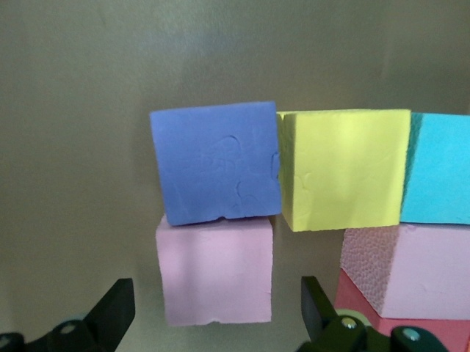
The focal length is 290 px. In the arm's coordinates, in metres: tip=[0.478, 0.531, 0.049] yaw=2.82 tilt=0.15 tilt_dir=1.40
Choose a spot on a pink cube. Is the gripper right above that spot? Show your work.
Pink cube: at (216, 270)
Spot straight below the gripper: (217, 280)
Error right in the image ≈ 0.000 m
Error up in the image ≈ 0.014 m
Image right, in the arm's axes = (cos(yaw), sin(yaw)) = (cos(2.82), sin(2.82)) = (-0.949, 0.316)
Image up, in the arm's axes = (-sin(yaw), cos(yaw)) = (-0.316, -0.949)
Move = error right * image right + error up * image up = 0.000 * (-0.949, 0.316) + 0.014 * (-0.316, -0.949) = (-0.004, -0.013) m
Goal = tip + move = (0.478, 0.531) + (-0.004, -0.013) = (0.474, 0.518) m
Distance to move = sqrt((-0.004)^2 + (-0.013)^2) = 0.014 m
Lined up (within 0.02 m)? 0.014 < 0.02, so yes
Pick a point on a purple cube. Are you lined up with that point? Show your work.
Purple cube: at (214, 162)
Spot straight below the gripper: (217, 280)
Error right in the image ≈ 0.000 m
Error up in the image ≈ 0.072 m
Image right, in the arm's axes = (cos(yaw), sin(yaw)) = (cos(2.82), sin(2.82)) = (-0.949, 0.316)
Image up, in the arm's axes = (-sin(yaw), cos(yaw)) = (-0.316, -0.949)
Move = error right * image right + error up * image up = 0.000 * (-0.949, 0.316) + 0.072 * (-0.316, -0.949) = (-0.023, -0.068) m
Goal = tip + move = (0.478, 0.531) + (-0.023, -0.068) = (0.455, 0.463) m
Distance to move = sqrt((-0.023)^2 + (-0.068)^2) = 0.072 m
Lined up (within 0.02 m)? 0.072 >= 0.02, so no
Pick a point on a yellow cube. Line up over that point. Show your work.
Yellow cube: at (344, 168)
Spot straight below the gripper: (217, 280)
Error right in the image ≈ 0.065 m
Error up in the image ≈ 0.067 m
Image right, in the arm's axes = (cos(yaw), sin(yaw)) = (cos(2.82), sin(2.82)) = (-0.949, 0.316)
Image up, in the arm's axes = (-sin(yaw), cos(yaw)) = (-0.316, -0.949)
Move = error right * image right + error up * image up = 0.065 * (-0.949, 0.316) + 0.067 * (-0.316, -0.949) = (-0.083, -0.043) m
Goal = tip + move = (0.478, 0.531) + (-0.083, -0.043) = (0.395, 0.488) m
Distance to move = sqrt((-0.083)^2 + (-0.043)^2) = 0.093 m
Lined up already (within 0.02 m)? 0.093 >= 0.02, so no
